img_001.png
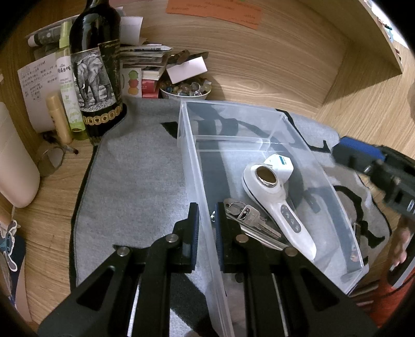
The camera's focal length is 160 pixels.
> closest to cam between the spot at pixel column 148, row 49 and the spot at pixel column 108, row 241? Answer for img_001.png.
spot at pixel column 108, row 241
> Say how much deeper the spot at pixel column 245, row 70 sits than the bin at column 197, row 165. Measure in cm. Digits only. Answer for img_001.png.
21.4
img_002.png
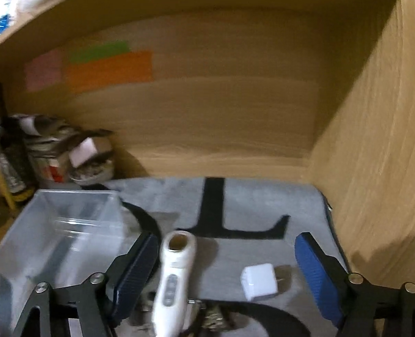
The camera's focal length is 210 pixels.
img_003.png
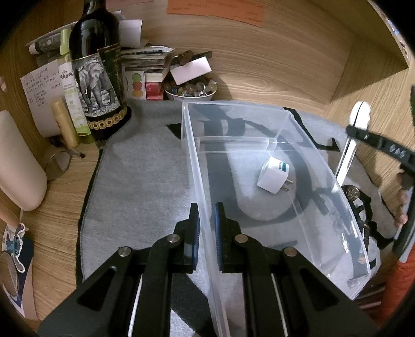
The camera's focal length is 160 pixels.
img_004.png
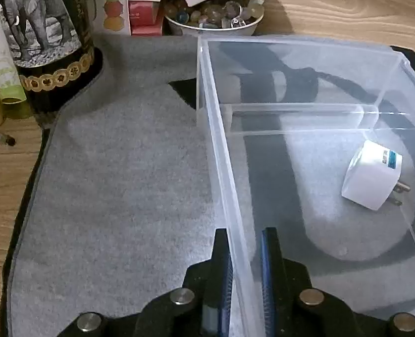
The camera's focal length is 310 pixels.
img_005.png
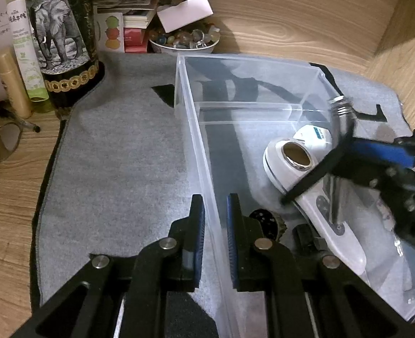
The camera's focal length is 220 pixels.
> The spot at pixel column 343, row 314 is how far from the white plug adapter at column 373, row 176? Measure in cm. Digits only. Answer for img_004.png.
13.6
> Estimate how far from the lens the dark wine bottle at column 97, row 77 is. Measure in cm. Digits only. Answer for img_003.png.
13.2
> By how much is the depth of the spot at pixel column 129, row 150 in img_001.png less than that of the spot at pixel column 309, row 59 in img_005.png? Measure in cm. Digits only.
18.7
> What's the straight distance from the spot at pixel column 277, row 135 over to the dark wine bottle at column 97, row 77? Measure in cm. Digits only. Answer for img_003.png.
27.5
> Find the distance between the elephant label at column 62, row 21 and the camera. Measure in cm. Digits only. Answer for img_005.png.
12.7
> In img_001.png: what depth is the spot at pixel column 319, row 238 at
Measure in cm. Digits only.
15.4
